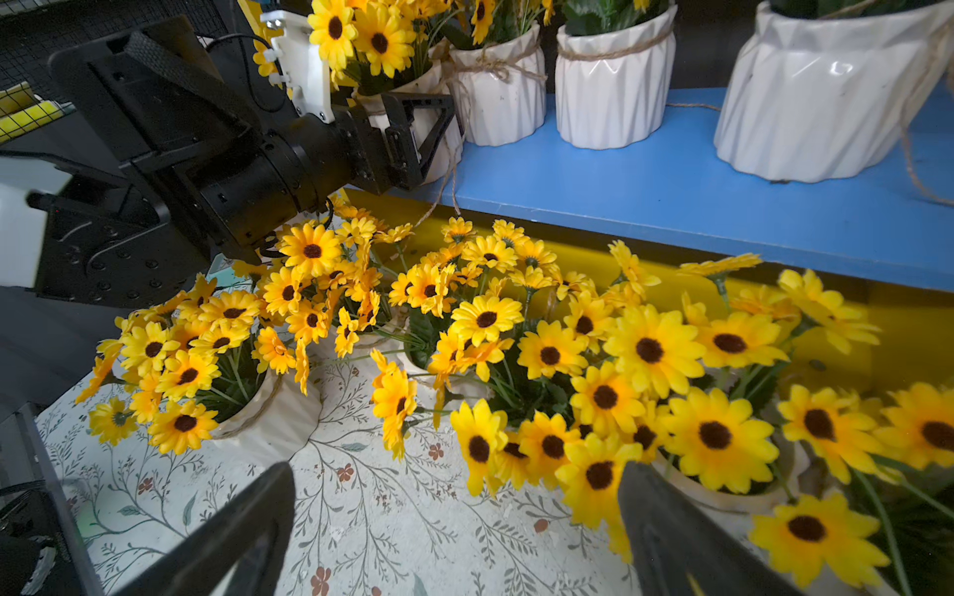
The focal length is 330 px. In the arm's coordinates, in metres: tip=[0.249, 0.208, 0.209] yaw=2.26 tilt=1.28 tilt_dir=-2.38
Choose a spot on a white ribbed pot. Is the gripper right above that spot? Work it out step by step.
White ribbed pot: pixel (823, 81)
Going straight down, the gripper lands at: (530, 591)
Gap right in the image ≈ 0.199 m
Gap up in the image ≈ 0.171 m
Image right, in the arm's axes = (cos(yaw), sin(yaw)) = (cos(2.26), sin(2.26)) = (-0.636, 0.772)
Image up, in the arm's axes = (-sin(yaw), cos(yaw)) = (-0.772, -0.636)
Move = gap right * image right + gap up * image up = 0.199 * (-0.636, 0.772) + 0.171 * (-0.772, -0.636) = (-0.259, 0.045) m
Target = tip + move = (0.249, 0.208) + (-0.259, 0.045) = (-0.010, 0.253) m
Length of the move = sqrt((-0.259)^2 + 0.045^2) = 0.263 m
Lined up (within 0.02 m)? 0.263 >= 0.02, so no
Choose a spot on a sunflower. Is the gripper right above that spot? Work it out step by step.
Sunflower: pixel (723, 445)
Going straight down, the gripper lands at: (530, 591)
Gap right in the image ≈ 0.101 m
Gap up in the image ≈ 0.030 m
Image right, in the arm's axes = (cos(yaw), sin(yaw)) = (cos(2.26), sin(2.26)) = (-0.636, 0.772)
Image up, in the arm's axes = (-sin(yaw), cos(yaw)) = (-0.772, -0.636)
Move = gap right * image right + gap up * image up = 0.101 * (-0.636, 0.772) + 0.030 * (-0.772, -0.636) = (-0.087, 0.059) m
Target = tip + move = (0.249, 0.208) + (-0.087, 0.059) = (0.162, 0.267) m
Length of the move = sqrt((-0.087)^2 + 0.059^2) = 0.105 m
Lined up (within 0.02 m)? 0.105 >= 0.02, so no
